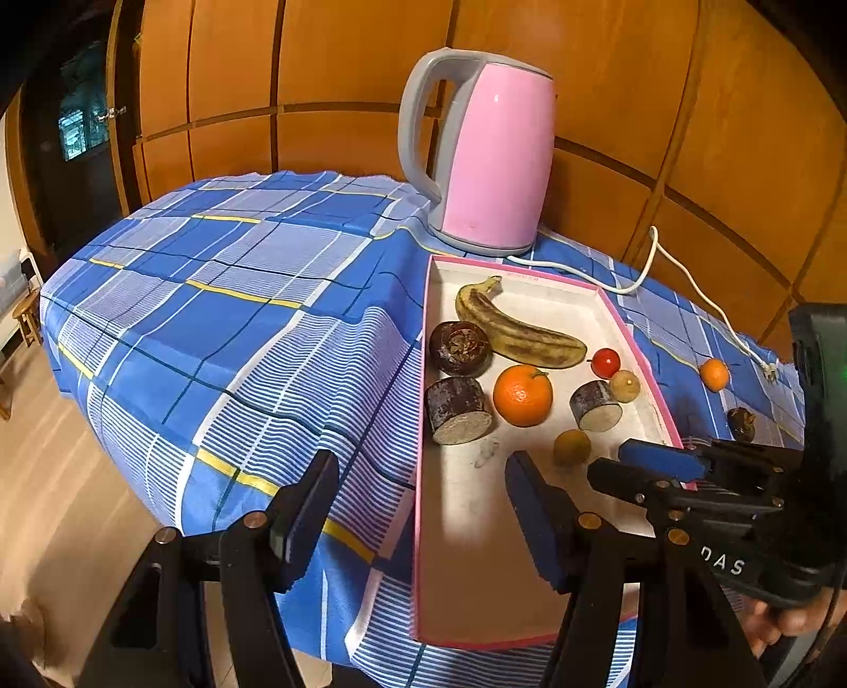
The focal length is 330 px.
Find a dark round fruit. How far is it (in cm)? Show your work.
Location: (460, 347)
Edges: (428, 346), (491, 349)
Span in pixels = √((491 − 428)² + (349 − 346)²) = 63 px
Physical span ≈ 4.5 cm
Distance = focal length × physical span / span in pixels = 330 × 4.5 / 63 = 23.6 cm
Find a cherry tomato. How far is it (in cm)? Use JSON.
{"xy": [604, 361], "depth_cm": 23.7}
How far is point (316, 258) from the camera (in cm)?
33.0
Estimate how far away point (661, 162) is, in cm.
32.3
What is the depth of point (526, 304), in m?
0.305
